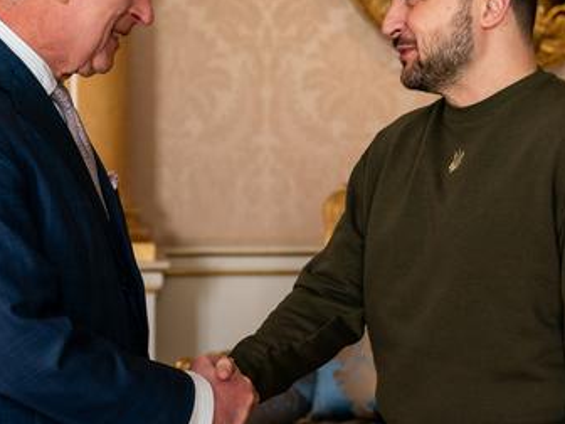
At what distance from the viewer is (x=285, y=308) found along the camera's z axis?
8.83 feet

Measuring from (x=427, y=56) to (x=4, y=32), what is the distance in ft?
1.93

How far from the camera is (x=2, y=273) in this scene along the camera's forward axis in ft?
6.44

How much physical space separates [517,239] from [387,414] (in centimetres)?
35

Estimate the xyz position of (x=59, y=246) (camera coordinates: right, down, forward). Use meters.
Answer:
(-0.28, 0.04, 2.06)

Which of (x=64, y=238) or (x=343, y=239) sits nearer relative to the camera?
(x=64, y=238)

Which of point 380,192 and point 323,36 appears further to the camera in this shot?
point 323,36

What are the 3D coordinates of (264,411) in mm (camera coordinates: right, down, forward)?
(-48, 542, 4460)

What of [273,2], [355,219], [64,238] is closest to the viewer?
[64,238]

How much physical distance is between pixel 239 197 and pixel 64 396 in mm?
3556

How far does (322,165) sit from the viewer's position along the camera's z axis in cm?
554

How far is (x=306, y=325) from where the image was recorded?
2639mm

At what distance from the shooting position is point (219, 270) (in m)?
5.56

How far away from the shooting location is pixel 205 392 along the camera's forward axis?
2.23 meters

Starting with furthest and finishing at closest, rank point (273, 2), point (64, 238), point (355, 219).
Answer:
point (273, 2), point (355, 219), point (64, 238)

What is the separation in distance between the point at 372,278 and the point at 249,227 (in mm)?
3186

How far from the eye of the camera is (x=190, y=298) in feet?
18.3

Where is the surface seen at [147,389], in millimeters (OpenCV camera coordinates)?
(-173, 227, 2096)

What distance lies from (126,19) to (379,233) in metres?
0.47

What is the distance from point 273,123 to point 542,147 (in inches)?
133

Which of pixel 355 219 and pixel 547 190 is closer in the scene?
pixel 547 190

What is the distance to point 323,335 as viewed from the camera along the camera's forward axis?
264cm

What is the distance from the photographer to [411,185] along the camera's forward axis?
2.35 metres
